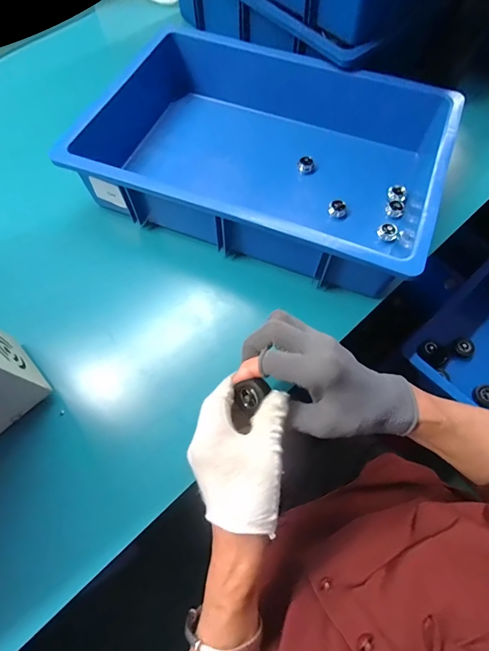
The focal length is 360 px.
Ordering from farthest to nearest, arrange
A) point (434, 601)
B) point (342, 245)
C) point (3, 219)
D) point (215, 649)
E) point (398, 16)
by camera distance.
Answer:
1. point (3, 219)
2. point (398, 16)
3. point (342, 245)
4. point (215, 649)
5. point (434, 601)

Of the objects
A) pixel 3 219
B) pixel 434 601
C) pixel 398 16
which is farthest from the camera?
pixel 3 219

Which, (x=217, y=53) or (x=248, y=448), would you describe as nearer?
(x=248, y=448)

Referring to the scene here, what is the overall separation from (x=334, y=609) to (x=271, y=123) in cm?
61.9

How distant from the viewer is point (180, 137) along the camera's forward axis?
57.2cm

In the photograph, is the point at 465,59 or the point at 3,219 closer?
the point at 465,59

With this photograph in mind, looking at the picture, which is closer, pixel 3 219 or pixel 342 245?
pixel 342 245

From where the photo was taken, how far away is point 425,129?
20.06 inches

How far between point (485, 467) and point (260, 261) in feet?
1.089

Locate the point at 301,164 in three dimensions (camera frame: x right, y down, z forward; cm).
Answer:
(8.3, -23.4, 53.0)

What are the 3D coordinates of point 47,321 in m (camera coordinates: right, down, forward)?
(-0.355, -0.008, 0.656)

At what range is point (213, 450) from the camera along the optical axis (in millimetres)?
300

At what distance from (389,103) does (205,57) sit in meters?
0.282

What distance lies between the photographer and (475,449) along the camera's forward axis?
0.339m

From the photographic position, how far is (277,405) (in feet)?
1.017

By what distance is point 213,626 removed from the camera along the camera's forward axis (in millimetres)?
285

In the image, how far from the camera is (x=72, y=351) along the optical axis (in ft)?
2.204

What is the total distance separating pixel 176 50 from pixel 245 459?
0.600m

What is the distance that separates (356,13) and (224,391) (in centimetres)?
49.6

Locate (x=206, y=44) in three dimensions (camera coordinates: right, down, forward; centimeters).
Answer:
(-5.6, -41.7, 54.0)

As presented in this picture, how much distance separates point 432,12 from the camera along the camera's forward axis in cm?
51.3

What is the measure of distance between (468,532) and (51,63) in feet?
3.100

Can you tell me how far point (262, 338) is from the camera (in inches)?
13.14
